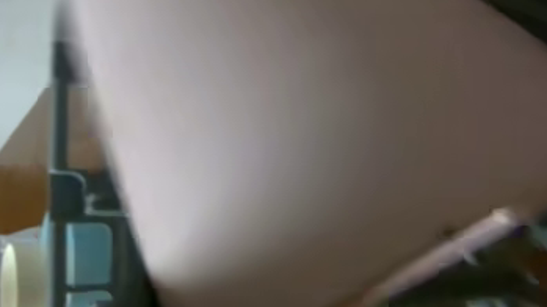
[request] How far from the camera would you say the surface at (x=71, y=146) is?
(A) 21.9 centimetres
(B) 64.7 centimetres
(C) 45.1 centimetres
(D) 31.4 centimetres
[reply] D
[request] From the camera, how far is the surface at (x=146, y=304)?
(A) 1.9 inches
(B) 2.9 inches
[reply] B
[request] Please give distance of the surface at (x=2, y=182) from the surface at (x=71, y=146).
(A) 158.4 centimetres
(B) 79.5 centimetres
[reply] B
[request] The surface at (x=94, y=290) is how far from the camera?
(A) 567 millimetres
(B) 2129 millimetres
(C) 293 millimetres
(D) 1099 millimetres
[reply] C
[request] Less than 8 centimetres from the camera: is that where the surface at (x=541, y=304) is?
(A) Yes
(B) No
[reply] B
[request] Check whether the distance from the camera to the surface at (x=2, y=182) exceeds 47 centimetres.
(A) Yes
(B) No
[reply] A
